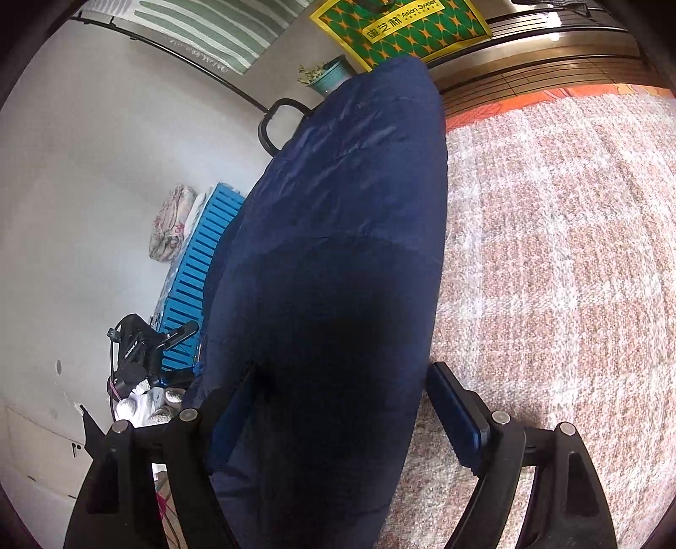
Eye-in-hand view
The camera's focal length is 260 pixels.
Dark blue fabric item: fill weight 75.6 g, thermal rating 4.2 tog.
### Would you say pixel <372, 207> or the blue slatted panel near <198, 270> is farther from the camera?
The blue slatted panel near <198, 270>

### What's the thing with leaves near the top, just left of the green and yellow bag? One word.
plant

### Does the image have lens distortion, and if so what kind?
Yes, strong wide-angle fisheye distortion

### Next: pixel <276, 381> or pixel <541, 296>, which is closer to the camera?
Pixel <541, 296>

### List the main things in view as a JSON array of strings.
["dark blue fabric item", "pink and white checked cloth", "black gripper jaws", "blue slatted panel", "green and yellow bag", "potted plant", "striped fabric", "white wall"]

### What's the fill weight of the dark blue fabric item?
75.6 g

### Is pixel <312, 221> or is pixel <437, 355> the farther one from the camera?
Pixel <312, 221>

